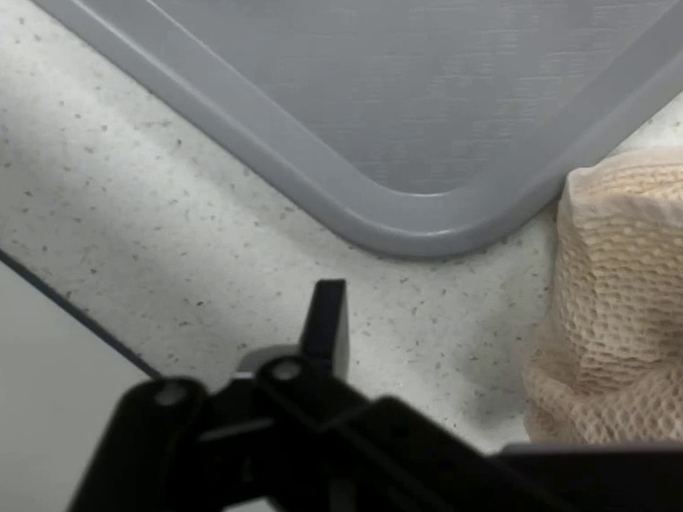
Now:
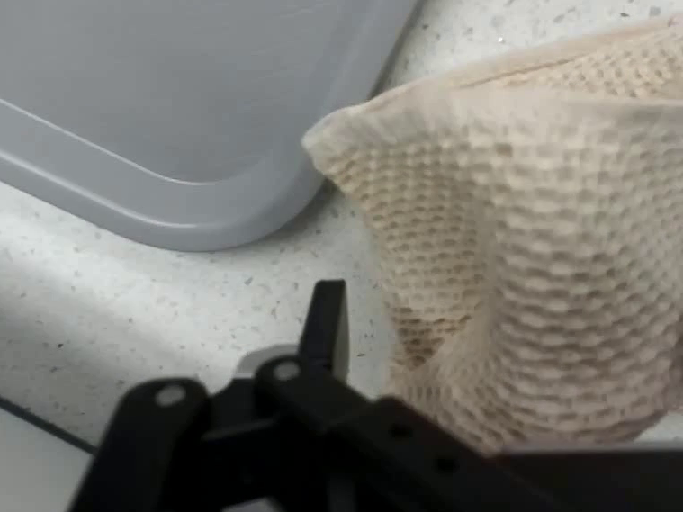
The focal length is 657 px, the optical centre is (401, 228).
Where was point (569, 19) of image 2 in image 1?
out of view
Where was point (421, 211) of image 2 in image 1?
[651, 274]
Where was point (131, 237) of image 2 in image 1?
[337, 229]
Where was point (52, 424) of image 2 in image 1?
[156, 372]
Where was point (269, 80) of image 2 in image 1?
[501, 124]
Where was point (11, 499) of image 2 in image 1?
hidden
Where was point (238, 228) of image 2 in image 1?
[436, 240]
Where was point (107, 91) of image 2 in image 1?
[354, 99]
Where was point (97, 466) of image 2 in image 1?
on the gripper
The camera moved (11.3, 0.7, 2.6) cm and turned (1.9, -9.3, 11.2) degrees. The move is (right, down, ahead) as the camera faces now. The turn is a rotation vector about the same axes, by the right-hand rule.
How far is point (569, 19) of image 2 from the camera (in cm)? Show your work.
Same point in image 1: out of view, so can't triangulate
Depth by eye ~ 20.1 cm
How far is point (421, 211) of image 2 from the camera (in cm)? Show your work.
Same point in image 1: (651, 274)
Lens distortion: small
Corrected for the turn = (651, 274) rotated by (-1.9, 9.3, -11.2) degrees = (789, 236)
Disparity in x = 789 - 421 = 368 px
Pixels from centre = 789 - 401 = 388 px
Depth = (focal length * move right - pixels from centre * move ahead) / disparity = (657 * 11.3 - 388 * 2.6) / 368 = (7424.1 - 1008.8) / 368 = 6415.3 / 368 = 17.4 cm
